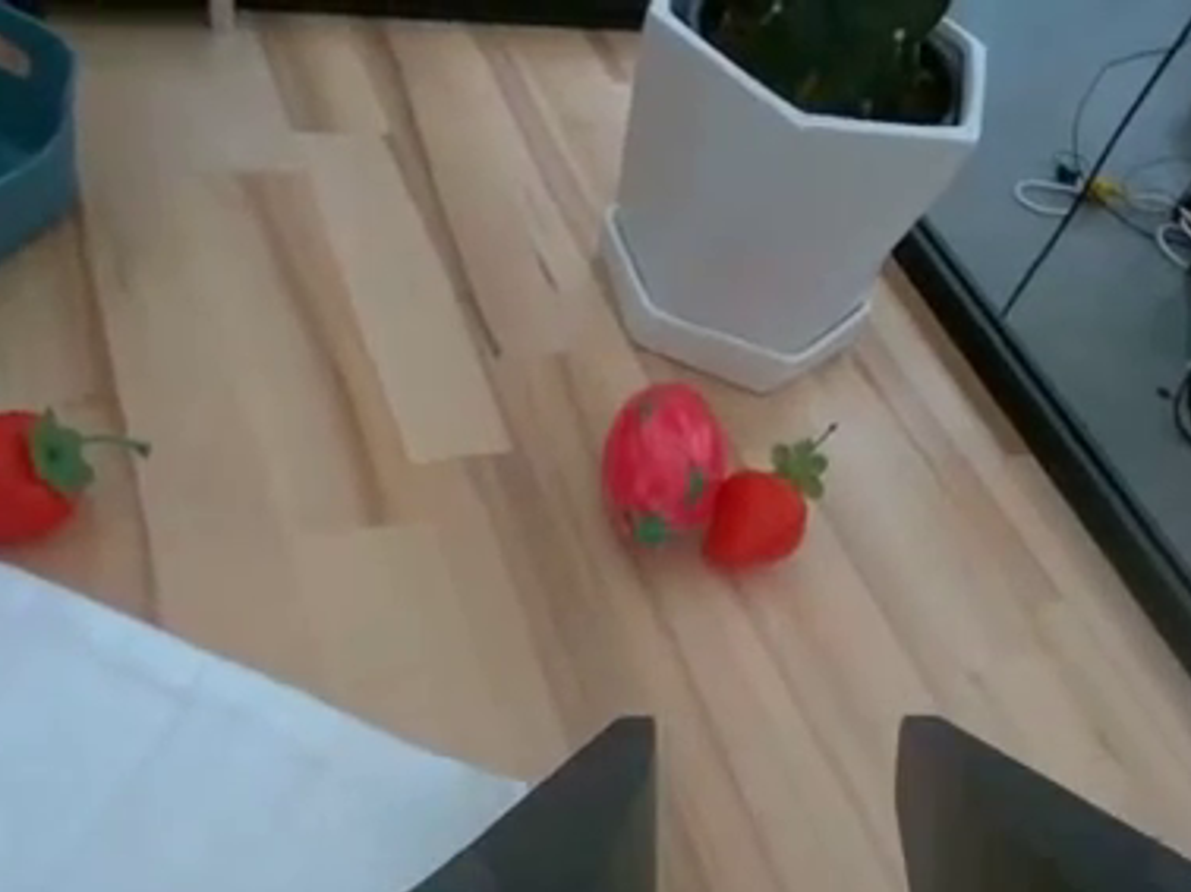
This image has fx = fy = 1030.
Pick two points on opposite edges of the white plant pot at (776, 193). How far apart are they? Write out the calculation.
Real size ≈ 12.5 cm
Opposite edges: (624, 161), (917, 219)
Size in the image = √((917 − 624)² + (219 − 161)²) = 299 px
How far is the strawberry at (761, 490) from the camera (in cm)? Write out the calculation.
Real size ≈ 3.1 cm
Opposite edges: (728, 476), (804, 509)
Size in the image = √((804 − 728)² + (509 − 476)²) = 83 px
Distance from the camera = focal length × real size ÷ size in the image = 1030 × 3.1 ÷ 83 = 38.5 cm
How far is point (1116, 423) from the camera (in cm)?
194.1
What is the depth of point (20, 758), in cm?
28.4
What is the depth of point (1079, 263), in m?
2.241
